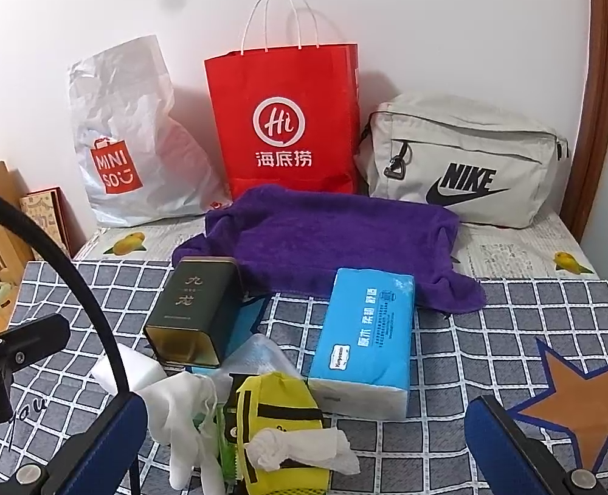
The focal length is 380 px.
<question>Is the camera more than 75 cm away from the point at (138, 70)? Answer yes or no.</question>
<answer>no</answer>
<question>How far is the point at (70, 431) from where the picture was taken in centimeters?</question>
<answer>~31.6 cm</answer>
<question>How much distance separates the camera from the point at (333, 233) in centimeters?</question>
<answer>~58.1 cm</answer>
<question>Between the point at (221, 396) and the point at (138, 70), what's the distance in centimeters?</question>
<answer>~48.4 cm</answer>
